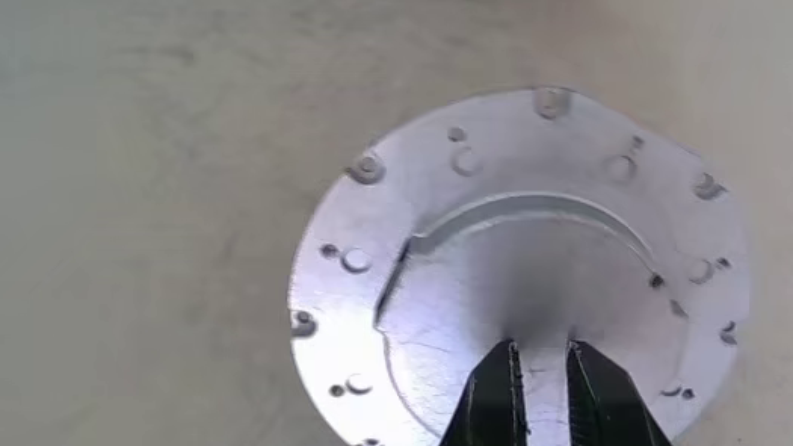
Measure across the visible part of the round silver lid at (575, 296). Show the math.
Physical size ≈ 8.4 cm
Opposite edges: (298, 253), (738, 322)
Size in pixels = √((738 − 298)² + (322 − 253)²) = 445 px
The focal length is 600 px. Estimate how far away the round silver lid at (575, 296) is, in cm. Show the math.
Distance = focal length × physical size / size in pixels = 600 × 8.4 / 445 = 11.3 cm
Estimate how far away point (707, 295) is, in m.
0.11
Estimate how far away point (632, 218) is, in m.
0.11
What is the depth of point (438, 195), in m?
0.10
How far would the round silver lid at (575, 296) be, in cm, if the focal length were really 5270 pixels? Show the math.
Distance = focal length × physical size / size in pixels = 5270 × 8.4 / 445 = 99.5 cm
